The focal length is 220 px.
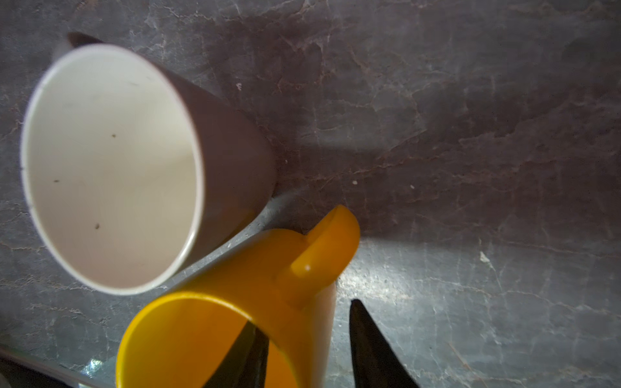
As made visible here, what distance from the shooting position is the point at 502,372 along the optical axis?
14.6cm

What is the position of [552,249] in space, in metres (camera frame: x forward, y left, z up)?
(0.135, -0.152, -0.035)

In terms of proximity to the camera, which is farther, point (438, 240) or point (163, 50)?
point (163, 50)

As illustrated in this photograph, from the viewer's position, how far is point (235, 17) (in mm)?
167

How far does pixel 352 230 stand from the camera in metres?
0.093

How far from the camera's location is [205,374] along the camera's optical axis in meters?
0.117

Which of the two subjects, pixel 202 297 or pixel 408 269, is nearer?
pixel 202 297

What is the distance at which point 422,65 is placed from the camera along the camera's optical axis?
14.2 centimetres

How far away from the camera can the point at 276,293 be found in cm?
8.4

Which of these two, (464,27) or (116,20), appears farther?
(116,20)

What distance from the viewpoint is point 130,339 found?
0.085 meters

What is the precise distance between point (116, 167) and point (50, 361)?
1.010 ft

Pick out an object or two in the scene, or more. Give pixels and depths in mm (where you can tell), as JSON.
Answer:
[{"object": "yellow mug", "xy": [215, 302]}, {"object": "grey mug", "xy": [111, 168], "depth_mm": 106}]

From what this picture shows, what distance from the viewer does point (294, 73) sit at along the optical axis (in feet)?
0.527

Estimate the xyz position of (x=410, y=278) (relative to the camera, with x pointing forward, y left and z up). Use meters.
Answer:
(0.154, -0.073, -0.059)

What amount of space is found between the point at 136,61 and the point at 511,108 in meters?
0.191

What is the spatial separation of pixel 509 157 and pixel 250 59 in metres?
0.188

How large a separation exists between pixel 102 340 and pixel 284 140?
0.274m
